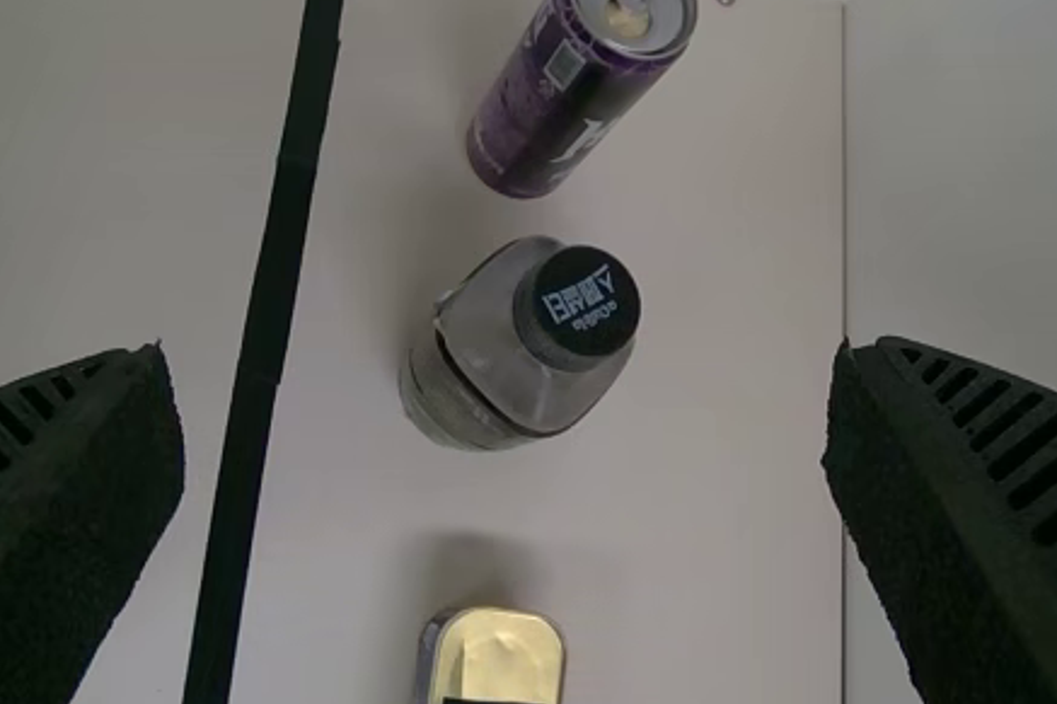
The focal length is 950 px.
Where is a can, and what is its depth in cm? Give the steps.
Pixel: (610, 30)
Edges: (525, 33), (632, 104)
Span in pixels = sqrt((632 - 525)^2 + (104 - 33)^2) = 128 px
Actual span ≈ 5.2 cm
Distance from the camera = focal length * actual span / span in pixels = 950 * 5.2 / 128 = 38.6 cm
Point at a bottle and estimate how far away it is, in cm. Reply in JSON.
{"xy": [530, 339], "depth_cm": 31.0}
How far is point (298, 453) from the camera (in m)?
0.426
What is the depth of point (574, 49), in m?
0.364
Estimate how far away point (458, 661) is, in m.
0.384
